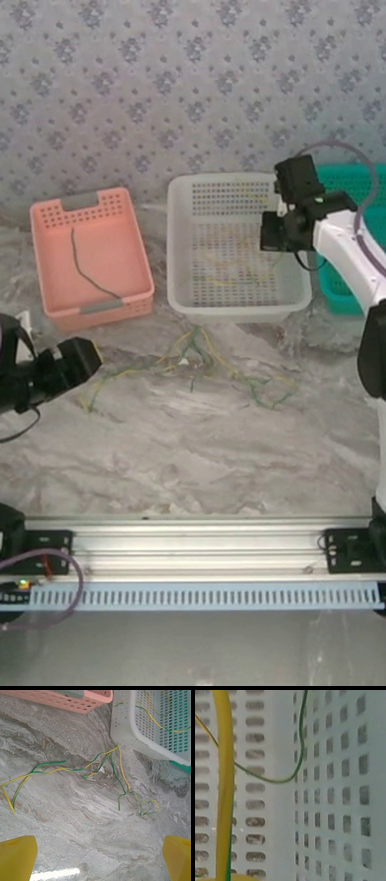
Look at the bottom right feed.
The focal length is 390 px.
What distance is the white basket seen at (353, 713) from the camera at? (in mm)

145 millimeters

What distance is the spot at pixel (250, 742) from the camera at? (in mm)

219 millimeters

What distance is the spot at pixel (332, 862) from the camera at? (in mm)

165 millimeters

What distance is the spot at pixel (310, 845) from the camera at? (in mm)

187 millimeters

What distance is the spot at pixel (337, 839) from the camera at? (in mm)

161 millimeters

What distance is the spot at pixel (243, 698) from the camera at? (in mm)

220 millimeters

